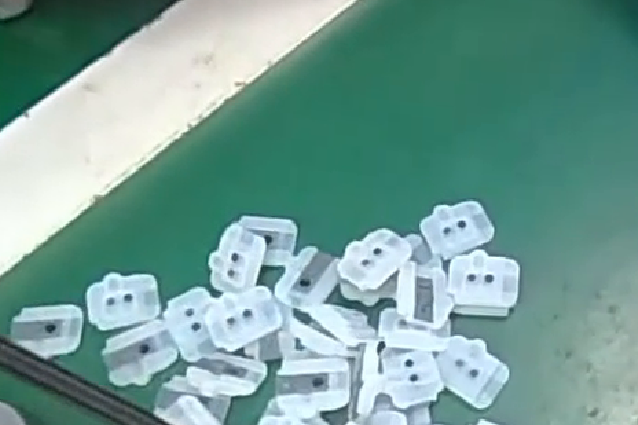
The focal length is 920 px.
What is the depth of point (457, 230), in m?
0.295
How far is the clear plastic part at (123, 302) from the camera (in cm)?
29.2
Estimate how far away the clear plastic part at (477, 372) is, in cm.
27.5
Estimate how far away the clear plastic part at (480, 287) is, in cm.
28.5
